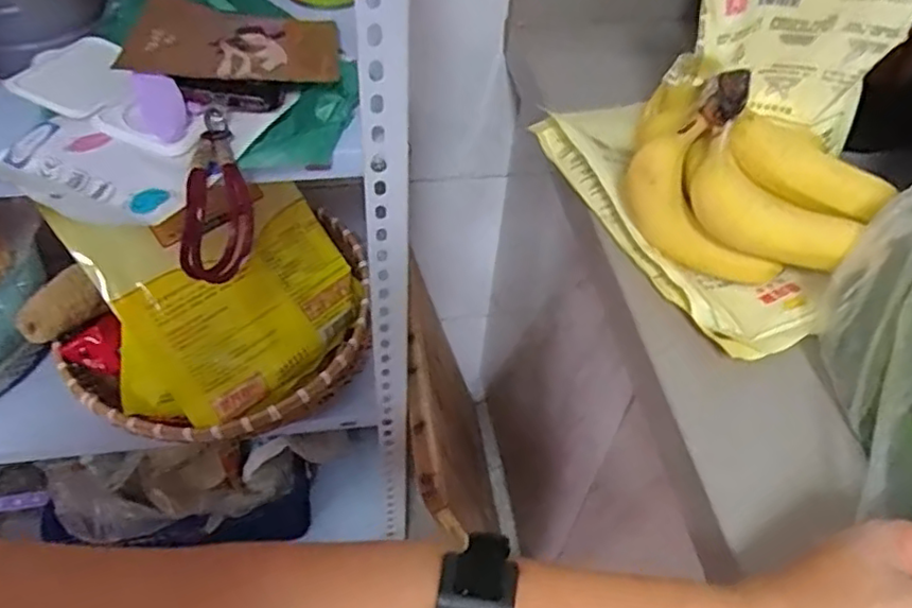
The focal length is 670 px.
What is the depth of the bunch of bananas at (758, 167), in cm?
46.1
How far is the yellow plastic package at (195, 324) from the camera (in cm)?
71.7
